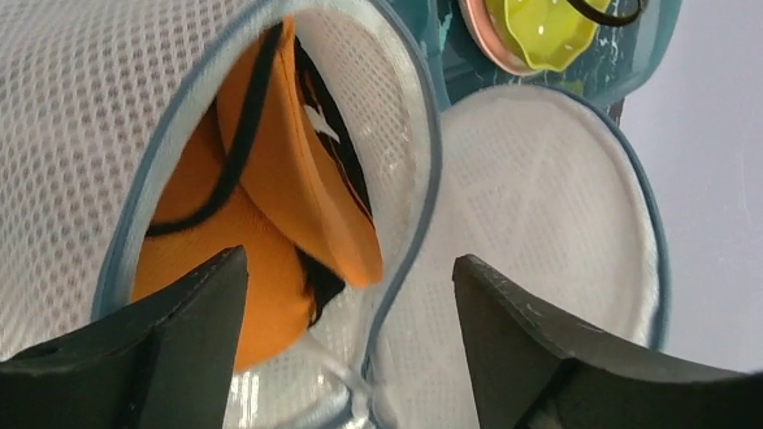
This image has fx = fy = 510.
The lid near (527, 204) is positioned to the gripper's right.
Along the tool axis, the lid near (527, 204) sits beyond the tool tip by 33 millimetres.
